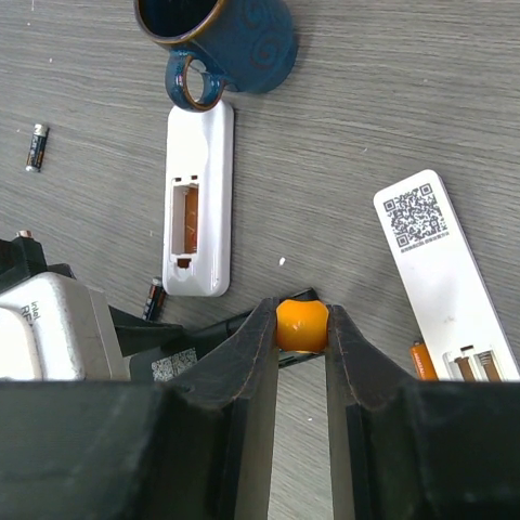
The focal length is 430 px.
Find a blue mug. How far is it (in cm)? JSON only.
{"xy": [239, 42], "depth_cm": 22.0}
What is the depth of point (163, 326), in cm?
26.9
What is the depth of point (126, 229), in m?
0.33
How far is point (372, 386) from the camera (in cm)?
7.7
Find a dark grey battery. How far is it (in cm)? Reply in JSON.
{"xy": [35, 157], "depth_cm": 37.4}
